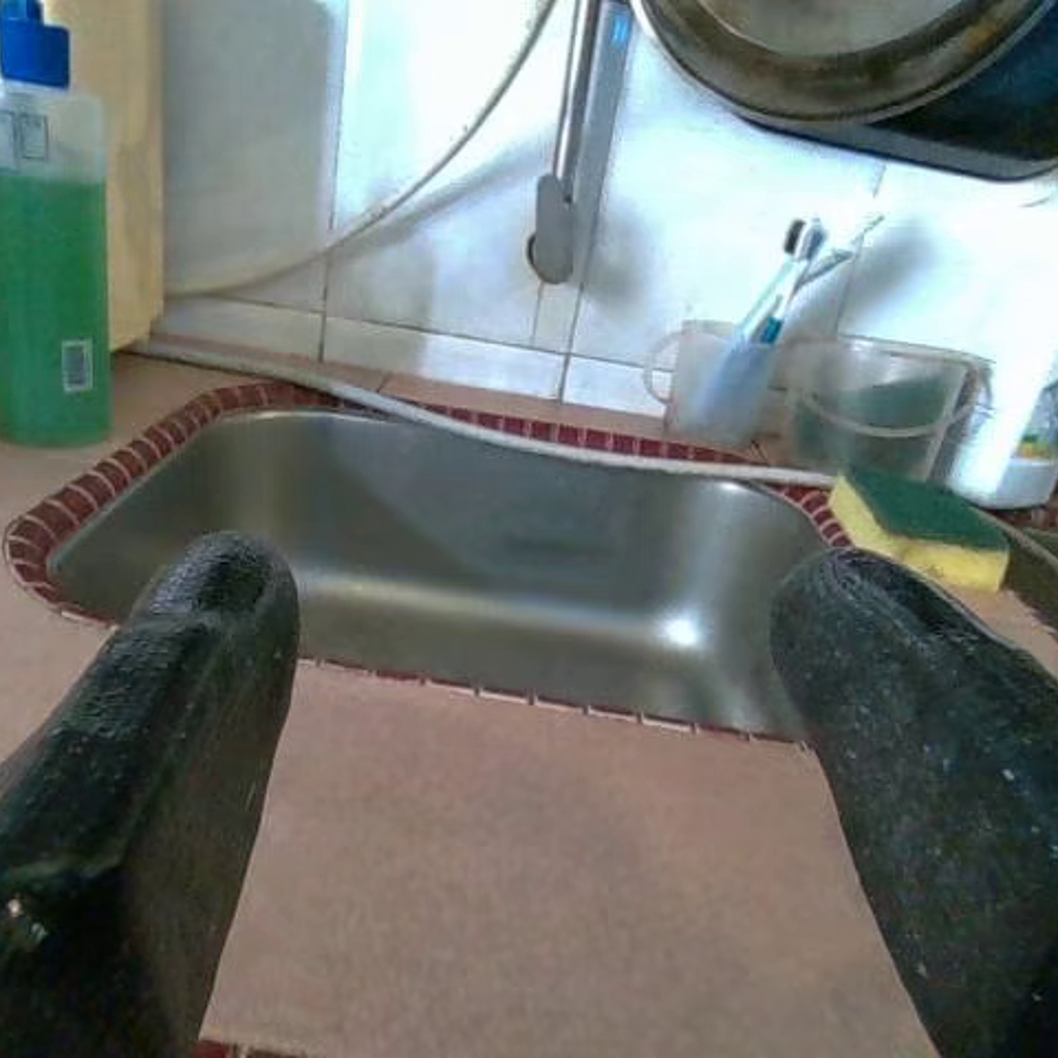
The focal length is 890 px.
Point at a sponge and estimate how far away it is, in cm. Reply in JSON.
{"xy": [920, 530], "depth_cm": 47.1}
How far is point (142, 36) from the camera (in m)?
0.537
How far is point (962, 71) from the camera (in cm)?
52.4
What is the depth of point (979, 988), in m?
0.068
